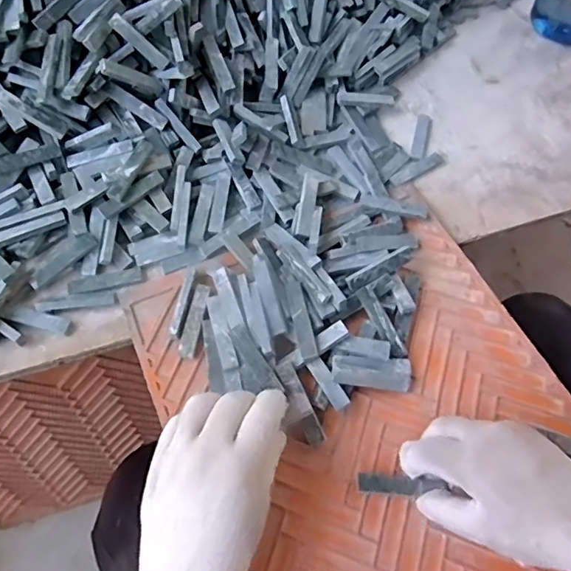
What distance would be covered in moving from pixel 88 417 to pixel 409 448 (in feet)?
1.42

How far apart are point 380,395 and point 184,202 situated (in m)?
0.24

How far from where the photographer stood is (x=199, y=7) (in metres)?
0.48

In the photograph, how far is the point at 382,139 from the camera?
51.9cm

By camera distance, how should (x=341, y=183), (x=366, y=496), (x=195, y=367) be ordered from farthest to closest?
(x=341, y=183), (x=195, y=367), (x=366, y=496)

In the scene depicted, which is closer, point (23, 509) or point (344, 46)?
point (344, 46)

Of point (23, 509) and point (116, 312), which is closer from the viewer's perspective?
point (116, 312)

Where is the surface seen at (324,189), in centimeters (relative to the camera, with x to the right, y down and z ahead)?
(3.7, -9.0, 47.4)

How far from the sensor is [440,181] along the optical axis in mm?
506

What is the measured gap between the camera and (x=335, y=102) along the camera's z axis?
0.52 m

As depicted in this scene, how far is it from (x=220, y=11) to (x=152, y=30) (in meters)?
0.08

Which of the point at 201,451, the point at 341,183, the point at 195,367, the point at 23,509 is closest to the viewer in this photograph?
the point at 201,451

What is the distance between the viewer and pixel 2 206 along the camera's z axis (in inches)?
17.80

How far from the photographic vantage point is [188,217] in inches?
18.15

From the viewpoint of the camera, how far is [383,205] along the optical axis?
0.47m

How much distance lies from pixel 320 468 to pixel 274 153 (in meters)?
0.28

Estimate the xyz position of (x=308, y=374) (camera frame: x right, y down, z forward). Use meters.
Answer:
(0.017, 0.067, 0.409)

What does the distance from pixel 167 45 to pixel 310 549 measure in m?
0.43

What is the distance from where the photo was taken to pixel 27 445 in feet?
2.14

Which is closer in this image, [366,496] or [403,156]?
[366,496]

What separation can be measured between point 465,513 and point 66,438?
0.51 m

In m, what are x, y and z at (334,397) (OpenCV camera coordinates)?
(0.037, 0.082, 0.396)

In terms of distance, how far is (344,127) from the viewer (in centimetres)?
51.4
